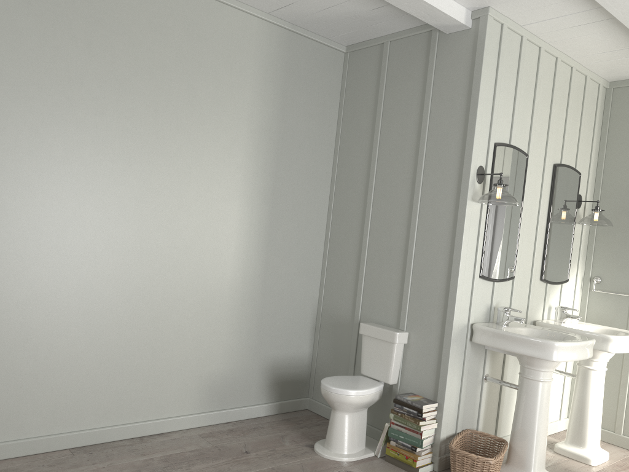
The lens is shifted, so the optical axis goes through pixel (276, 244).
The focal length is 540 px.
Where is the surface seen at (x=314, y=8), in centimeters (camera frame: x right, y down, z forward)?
(24, -151, 347)

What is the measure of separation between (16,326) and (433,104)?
2780mm

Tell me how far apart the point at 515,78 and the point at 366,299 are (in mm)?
1731

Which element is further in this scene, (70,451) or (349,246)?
(349,246)

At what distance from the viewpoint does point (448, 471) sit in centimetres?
329

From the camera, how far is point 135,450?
3.12 m

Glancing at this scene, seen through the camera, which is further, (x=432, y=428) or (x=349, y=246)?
(x=349, y=246)

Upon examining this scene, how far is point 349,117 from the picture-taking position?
404 centimetres

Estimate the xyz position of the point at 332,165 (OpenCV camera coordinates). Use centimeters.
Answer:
(42, -60, 413)

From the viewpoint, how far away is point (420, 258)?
3.47 meters

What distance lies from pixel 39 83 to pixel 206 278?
4.89 ft

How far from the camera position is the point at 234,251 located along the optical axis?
3.64 metres

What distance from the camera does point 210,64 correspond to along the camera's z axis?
3.41 m

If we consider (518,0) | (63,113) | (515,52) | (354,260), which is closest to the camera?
(63,113)

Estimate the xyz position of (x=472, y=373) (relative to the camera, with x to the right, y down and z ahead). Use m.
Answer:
(1.24, 0.82, 3.43)

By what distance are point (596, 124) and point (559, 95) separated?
629mm

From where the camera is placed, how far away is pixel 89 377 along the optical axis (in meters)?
3.10

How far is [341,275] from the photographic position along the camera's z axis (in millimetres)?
3996

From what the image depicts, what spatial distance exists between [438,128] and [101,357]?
248 centimetres

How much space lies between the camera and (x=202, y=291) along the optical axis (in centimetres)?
351

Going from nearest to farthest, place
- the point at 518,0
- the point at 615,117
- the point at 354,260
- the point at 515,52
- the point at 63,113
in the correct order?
the point at 63,113, the point at 518,0, the point at 515,52, the point at 354,260, the point at 615,117

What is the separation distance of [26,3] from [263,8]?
1476 mm

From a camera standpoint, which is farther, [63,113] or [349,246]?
[349,246]
